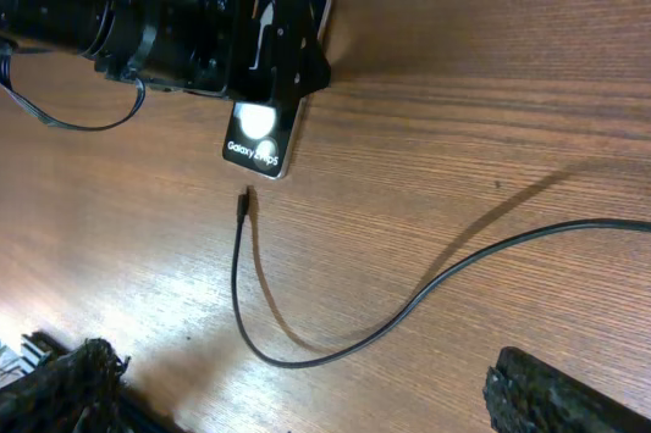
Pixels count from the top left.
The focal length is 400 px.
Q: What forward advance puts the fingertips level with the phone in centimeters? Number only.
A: 26
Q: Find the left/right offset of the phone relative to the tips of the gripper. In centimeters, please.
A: left 4
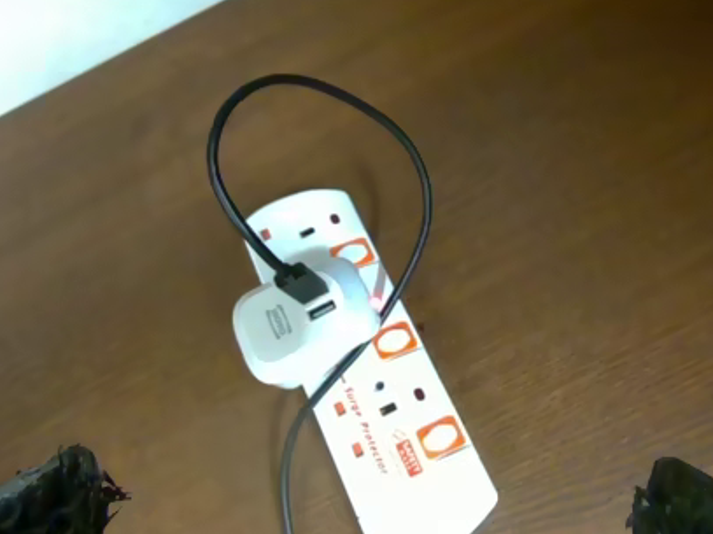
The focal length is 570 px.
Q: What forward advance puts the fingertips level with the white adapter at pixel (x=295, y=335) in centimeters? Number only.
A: 16
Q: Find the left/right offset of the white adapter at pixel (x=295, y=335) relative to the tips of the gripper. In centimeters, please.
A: left 4
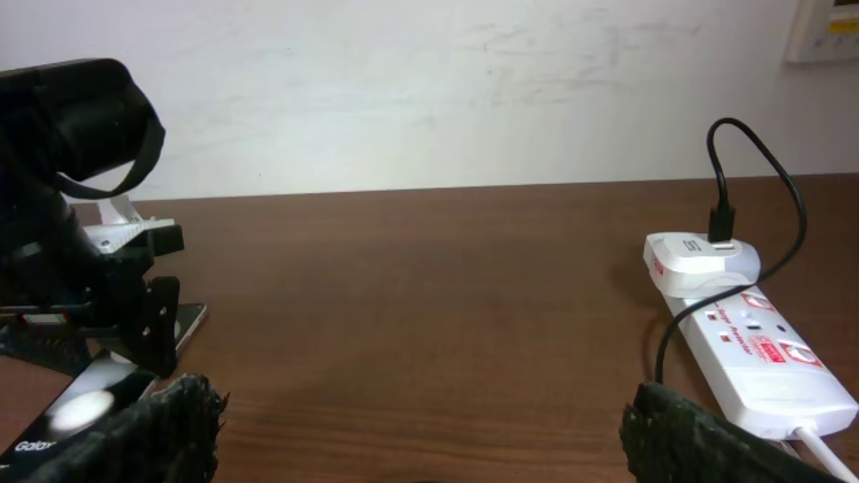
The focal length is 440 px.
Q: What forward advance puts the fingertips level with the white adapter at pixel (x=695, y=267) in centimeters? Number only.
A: 21
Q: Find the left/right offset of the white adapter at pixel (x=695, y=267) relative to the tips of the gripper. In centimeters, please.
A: right 20
